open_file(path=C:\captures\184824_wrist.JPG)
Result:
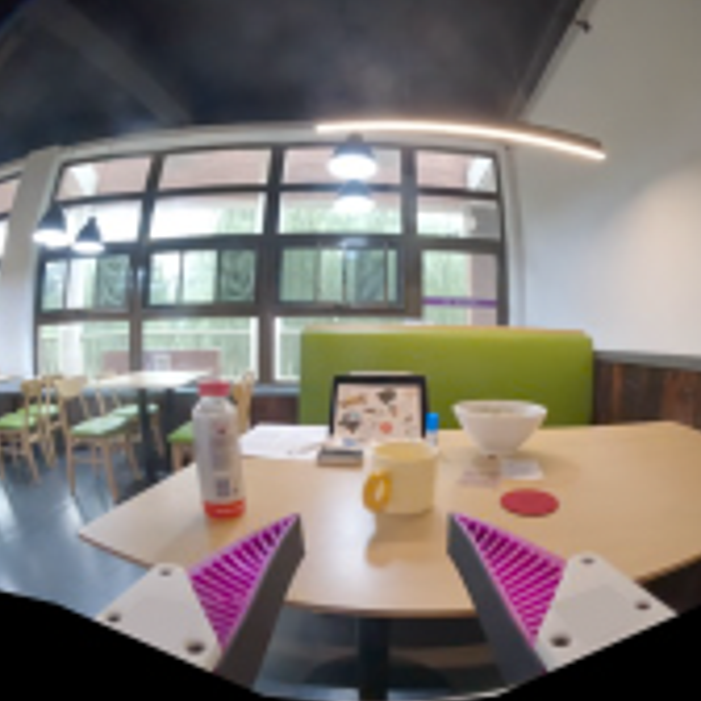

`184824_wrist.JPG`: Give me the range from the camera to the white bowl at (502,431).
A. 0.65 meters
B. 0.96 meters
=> A
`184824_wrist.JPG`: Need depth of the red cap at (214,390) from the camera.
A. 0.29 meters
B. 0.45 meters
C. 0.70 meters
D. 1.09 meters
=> B
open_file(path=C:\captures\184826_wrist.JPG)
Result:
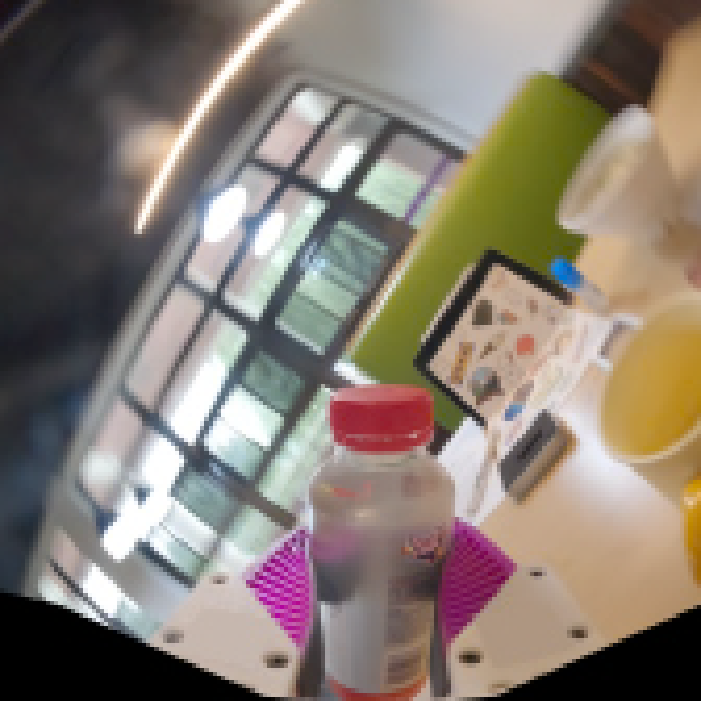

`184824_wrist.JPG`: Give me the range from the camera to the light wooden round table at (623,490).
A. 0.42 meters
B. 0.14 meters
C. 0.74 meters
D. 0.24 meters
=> A
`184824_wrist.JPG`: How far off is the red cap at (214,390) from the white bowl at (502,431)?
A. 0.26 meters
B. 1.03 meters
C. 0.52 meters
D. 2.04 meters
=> C
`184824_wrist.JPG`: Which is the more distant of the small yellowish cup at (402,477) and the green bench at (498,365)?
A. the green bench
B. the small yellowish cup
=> A
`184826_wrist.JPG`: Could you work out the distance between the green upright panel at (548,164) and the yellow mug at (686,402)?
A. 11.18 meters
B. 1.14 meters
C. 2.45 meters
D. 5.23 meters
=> B
